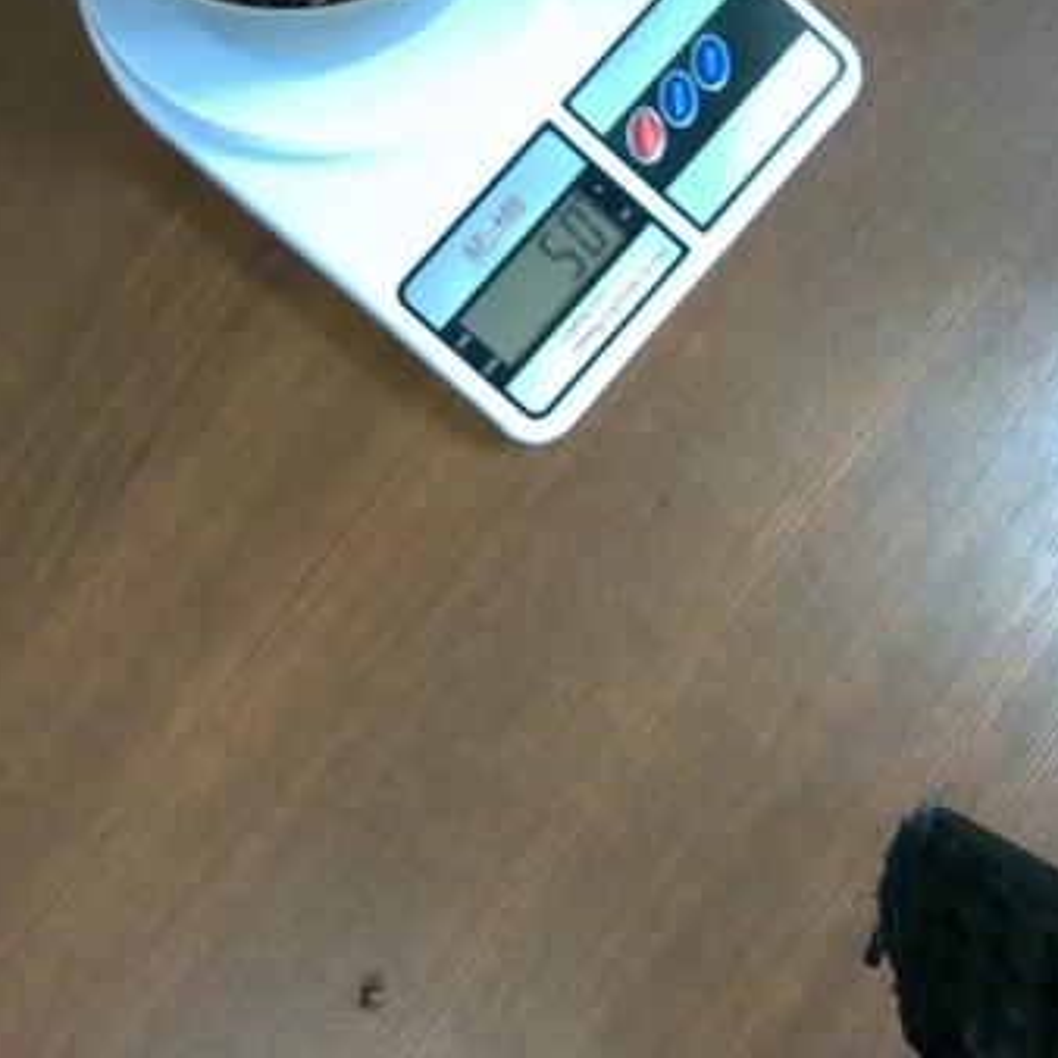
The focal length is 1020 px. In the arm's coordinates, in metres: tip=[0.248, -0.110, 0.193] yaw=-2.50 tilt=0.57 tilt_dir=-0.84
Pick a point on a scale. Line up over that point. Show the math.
Scale: pixel (521, 161)
Going straight down, the gripper lands at: (462, 689)
Offset right in the image ≈ 0.016 m
Offset up in the image ≈ 0.149 m
Image right, in the arm's axes = (cos(yaw), sin(yaw)) = (cos(-2.50), sin(-2.50)) = (-0.801, -0.598)
Image up, in the arm's axes = (-sin(yaw), cos(yaw)) = (0.598, -0.801)
Move = offset right · image right + offset up · image up = 0.016 · (-0.801, -0.598) + 0.149 · (0.598, -0.801) = (0.076, -0.129) m
Target = tip + move = (0.248, -0.110) + (0.076, -0.129) = (0.324, -0.239) m
Distance to move = √(0.076² + (-0.129)²) = 0.150 m
Lined up to begin with (within 0.02 m)? 0.150 ≥ 0.02, so no
